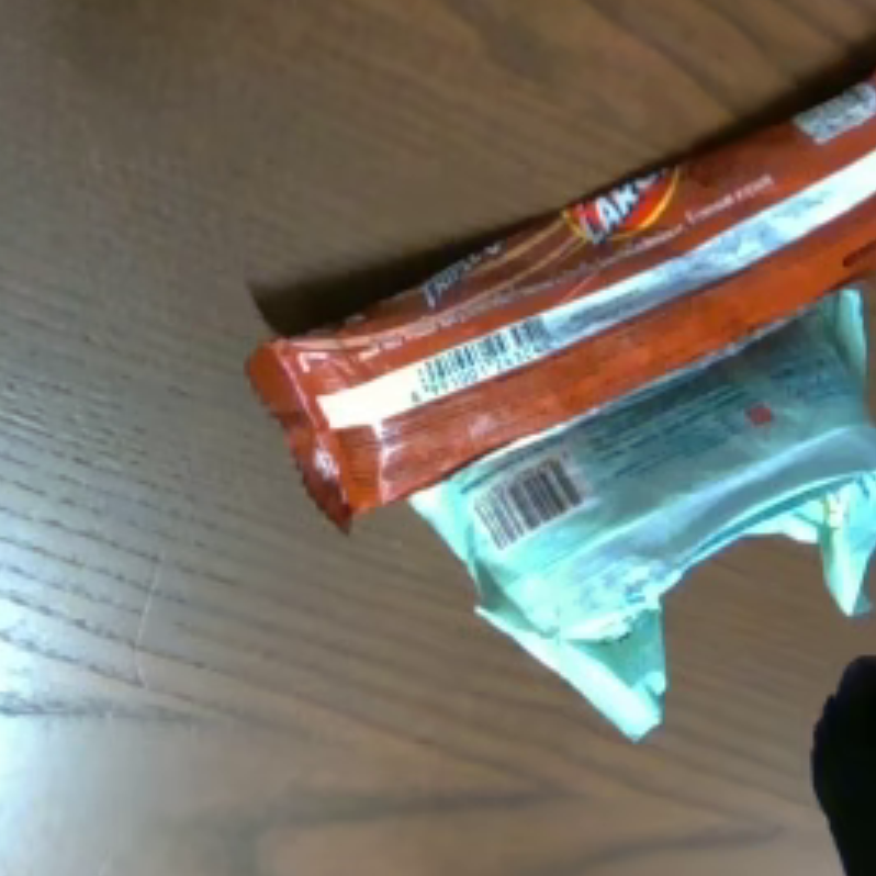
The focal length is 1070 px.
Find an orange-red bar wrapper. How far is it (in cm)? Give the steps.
Location: (673, 265)
Edge pixels: (577, 206), (656, 376)
Span in the image = √((656 − 577)² + (376 − 206)²) = 187 px
Physical span ≈ 4.4 cm
Distance = focal length × physical span / span in the image = 1070 × 4.4 / 187 = 25.2 cm
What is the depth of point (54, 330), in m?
0.241
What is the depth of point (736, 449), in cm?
24.6
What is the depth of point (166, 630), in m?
0.271
